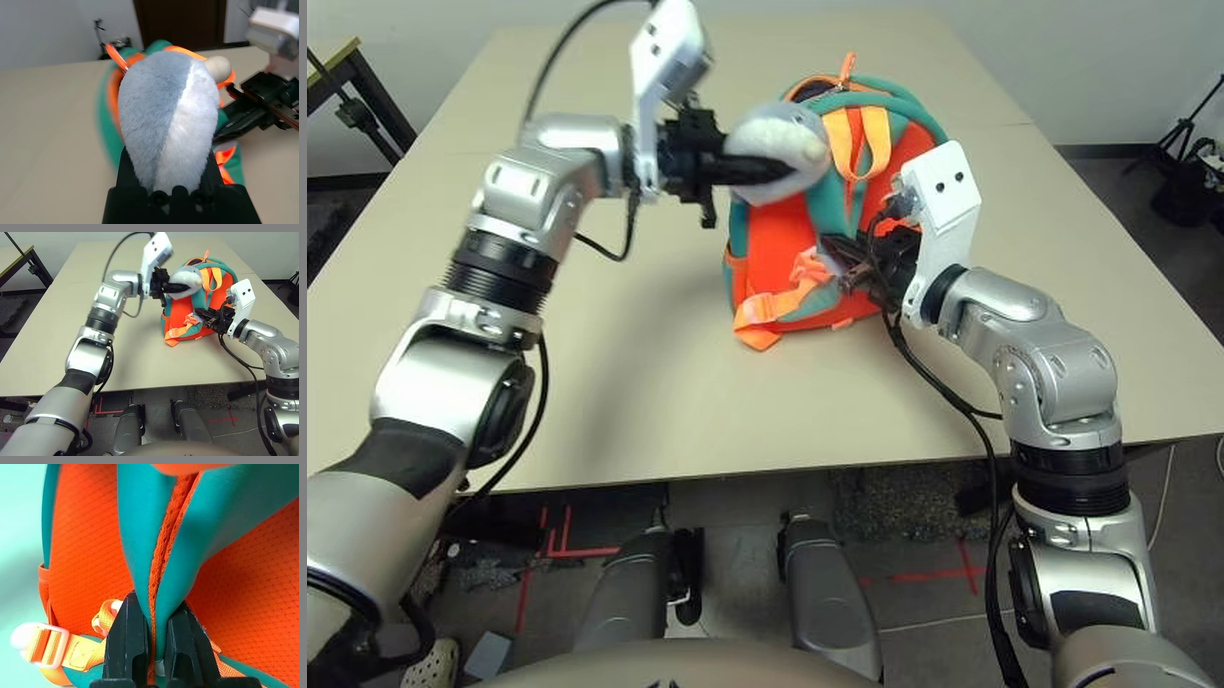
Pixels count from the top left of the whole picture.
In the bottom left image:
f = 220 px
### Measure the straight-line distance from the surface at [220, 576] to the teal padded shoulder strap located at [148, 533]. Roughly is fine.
roughly 2 inches

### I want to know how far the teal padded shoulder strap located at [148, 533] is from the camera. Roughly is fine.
roughly 3 inches

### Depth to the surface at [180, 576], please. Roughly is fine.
roughly 3 inches

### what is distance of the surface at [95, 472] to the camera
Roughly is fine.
roughly 5 inches

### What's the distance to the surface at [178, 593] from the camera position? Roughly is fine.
roughly 3 inches

